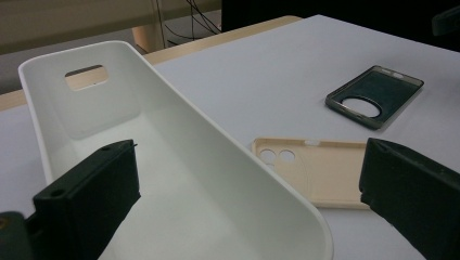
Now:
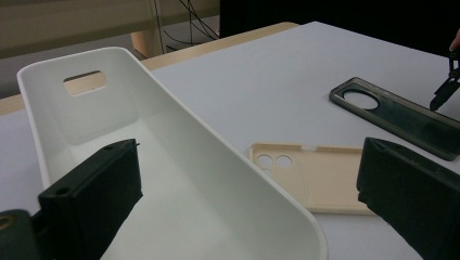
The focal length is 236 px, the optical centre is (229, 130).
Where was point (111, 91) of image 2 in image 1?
[113, 86]
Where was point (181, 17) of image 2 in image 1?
[183, 12]
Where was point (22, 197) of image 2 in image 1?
[24, 193]
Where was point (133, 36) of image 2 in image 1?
[135, 30]
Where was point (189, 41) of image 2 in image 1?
[190, 36]
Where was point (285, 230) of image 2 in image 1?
[290, 224]
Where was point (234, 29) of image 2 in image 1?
[236, 24]
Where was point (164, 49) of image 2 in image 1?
[165, 43]
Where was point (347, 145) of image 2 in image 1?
[350, 140]
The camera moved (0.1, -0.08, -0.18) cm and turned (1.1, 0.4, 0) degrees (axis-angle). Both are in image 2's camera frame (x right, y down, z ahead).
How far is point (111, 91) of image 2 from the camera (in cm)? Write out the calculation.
Match in image 1: (113, 86)
Lens distortion: small
Corrected for the turn = (113, 86) rotated by (-1.1, -0.4, 0) degrees = (111, 91)
Parallax in x = 111 - 111 = 0 px, too small to triangulate
Depth: about 27.4 cm
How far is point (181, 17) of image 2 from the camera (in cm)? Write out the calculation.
Match in image 1: (183, 12)
Lens distortion: small
Corrected for the turn = (183, 12) rotated by (-1.1, -0.4, 0) degrees = (182, 17)
Parallax in x = 182 - 181 = 1 px, too small to triangulate
Depth: about 170.3 cm
